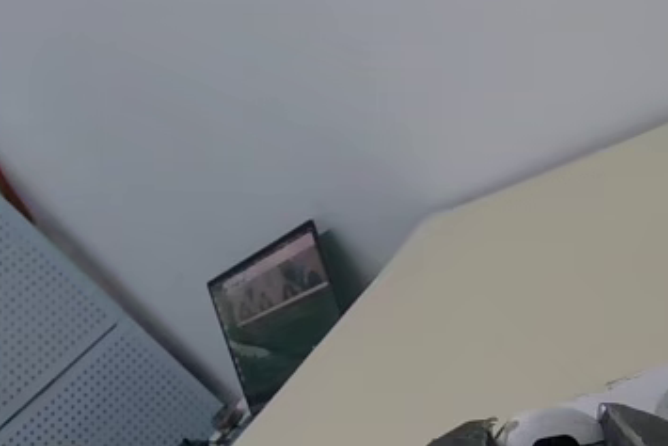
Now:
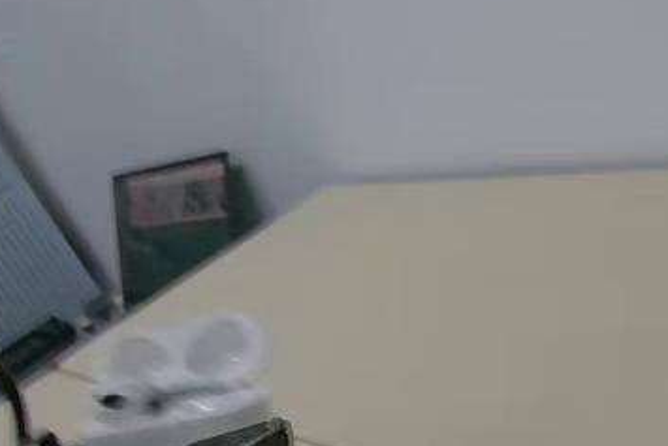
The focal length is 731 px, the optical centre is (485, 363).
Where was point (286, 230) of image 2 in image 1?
[398, 276]
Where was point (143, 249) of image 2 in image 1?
[252, 348]
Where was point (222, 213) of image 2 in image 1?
[324, 283]
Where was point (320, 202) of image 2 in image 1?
[424, 238]
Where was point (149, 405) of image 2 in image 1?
moved
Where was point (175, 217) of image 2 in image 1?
[277, 303]
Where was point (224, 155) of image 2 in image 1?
[311, 223]
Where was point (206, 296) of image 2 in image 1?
[335, 366]
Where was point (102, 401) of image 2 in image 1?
moved
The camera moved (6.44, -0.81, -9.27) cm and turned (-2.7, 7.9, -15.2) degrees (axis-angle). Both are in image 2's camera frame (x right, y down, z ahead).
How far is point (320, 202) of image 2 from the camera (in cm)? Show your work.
Match in image 1: (424, 238)
Lens distortion: small
With the camera's turn undone = (424, 238) rotated by (2.7, -7.9, 15.2) degrees = (362, 174)
Shift in x = 362 - 320 = 42 px
Pixels from centre = 362 - 485 = -123 px
Depth = (focal length * move right - pixels from centre * move ahead) / shift = (731 * 6.44 - (-123) * (-9.27)) / 42 = (4707.64 - 1140.21) / 42 = 3567.43 / 42 = 84.9 cm
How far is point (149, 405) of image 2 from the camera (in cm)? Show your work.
Match in image 1: it moved, so can't triangulate
Estimated depth: about 18.3 cm
